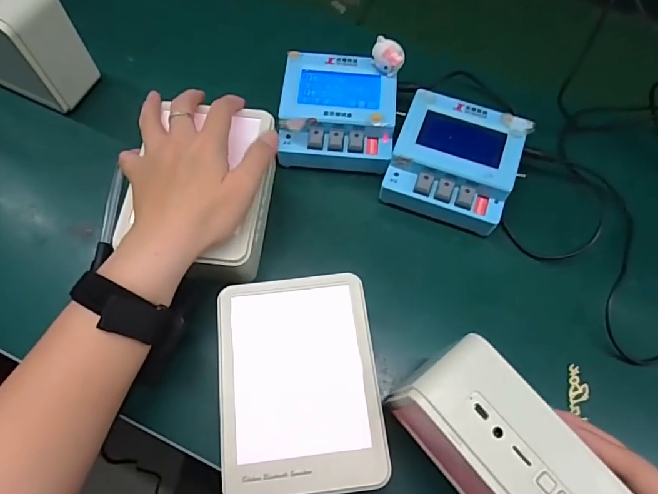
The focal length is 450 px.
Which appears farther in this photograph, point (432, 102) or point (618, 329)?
point (432, 102)

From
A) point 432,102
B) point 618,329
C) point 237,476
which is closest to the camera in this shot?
point 237,476

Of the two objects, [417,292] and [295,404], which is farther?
[417,292]

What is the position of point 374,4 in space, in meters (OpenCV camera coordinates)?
(0.054, -0.286, 0.534)

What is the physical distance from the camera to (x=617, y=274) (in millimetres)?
360

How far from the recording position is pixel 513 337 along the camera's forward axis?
370mm

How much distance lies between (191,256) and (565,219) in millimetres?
321

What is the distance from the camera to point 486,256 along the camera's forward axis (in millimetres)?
391

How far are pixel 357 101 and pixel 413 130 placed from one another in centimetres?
5.8

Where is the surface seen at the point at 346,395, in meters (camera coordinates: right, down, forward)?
(0.011, 0.098, 0.298)

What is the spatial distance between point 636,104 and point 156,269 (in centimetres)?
44.5

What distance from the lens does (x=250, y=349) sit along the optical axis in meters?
0.309

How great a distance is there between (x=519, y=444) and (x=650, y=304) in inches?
8.59

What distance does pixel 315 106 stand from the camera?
1.291 feet

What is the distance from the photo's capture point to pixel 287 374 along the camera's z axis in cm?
30.5

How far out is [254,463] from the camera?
0.908 feet

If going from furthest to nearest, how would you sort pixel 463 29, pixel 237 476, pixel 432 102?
pixel 463 29
pixel 432 102
pixel 237 476

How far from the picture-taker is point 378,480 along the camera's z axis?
27.5cm

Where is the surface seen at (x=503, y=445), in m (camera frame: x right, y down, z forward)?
(0.090, 0.103, 0.235)

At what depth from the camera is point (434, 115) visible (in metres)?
0.392

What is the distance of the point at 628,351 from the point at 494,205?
5.89 inches

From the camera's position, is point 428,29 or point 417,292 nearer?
point 417,292

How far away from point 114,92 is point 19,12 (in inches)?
4.85
